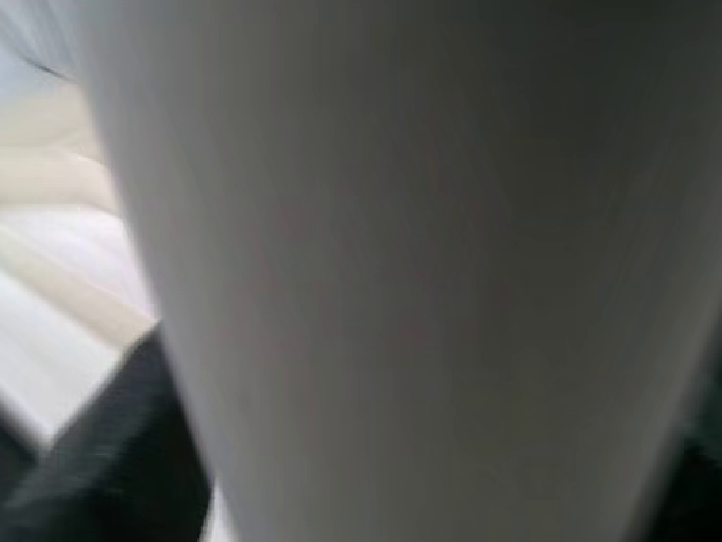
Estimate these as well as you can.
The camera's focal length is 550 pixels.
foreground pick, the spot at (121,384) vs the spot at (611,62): The spot at (611,62)
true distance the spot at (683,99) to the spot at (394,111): 2.4 cm
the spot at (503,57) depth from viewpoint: 4.2 cm
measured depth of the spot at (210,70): 4.6 cm
